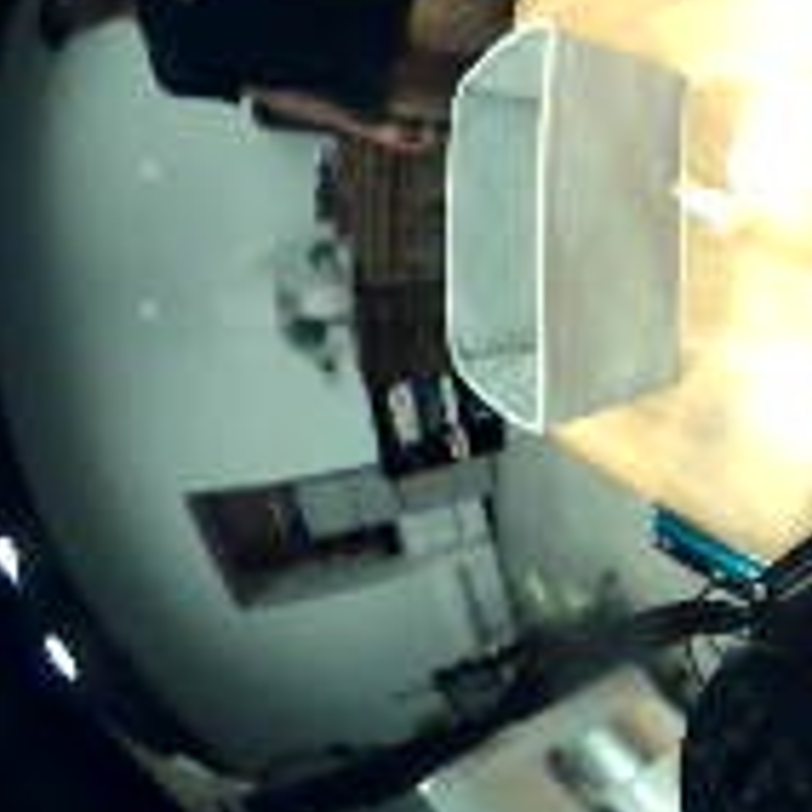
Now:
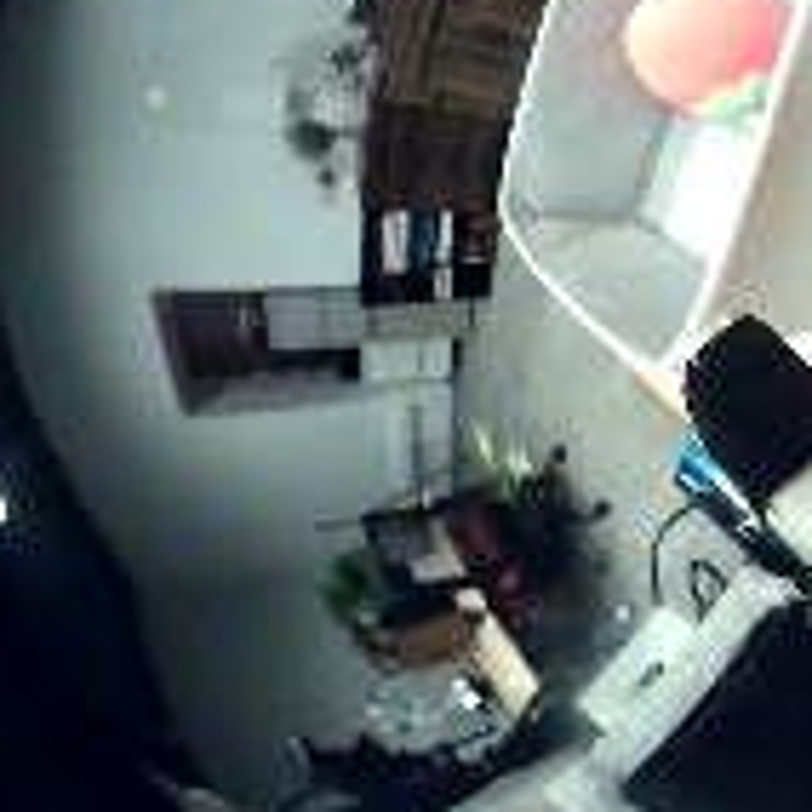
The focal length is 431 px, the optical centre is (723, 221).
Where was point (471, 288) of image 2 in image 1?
[486, 444]
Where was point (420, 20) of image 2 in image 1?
[379, 206]
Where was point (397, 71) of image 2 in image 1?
[370, 256]
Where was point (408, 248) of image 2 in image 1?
[417, 417]
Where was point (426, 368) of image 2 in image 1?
[464, 530]
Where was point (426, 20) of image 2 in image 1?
[384, 205]
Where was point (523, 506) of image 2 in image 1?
[584, 632]
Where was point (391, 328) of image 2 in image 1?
[421, 498]
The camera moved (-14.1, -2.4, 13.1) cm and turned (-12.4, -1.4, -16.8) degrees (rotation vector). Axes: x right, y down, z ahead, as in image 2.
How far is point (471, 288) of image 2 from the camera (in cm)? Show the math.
Same point in image 1: (486, 444)
Lens distortion: too large to triangulate
Depth by eye ≈ 250.8 cm
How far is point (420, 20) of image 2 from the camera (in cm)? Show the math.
Same point in image 1: (379, 206)
Lens distortion: too large to triangulate
Depth by eye ≈ 161.1 cm
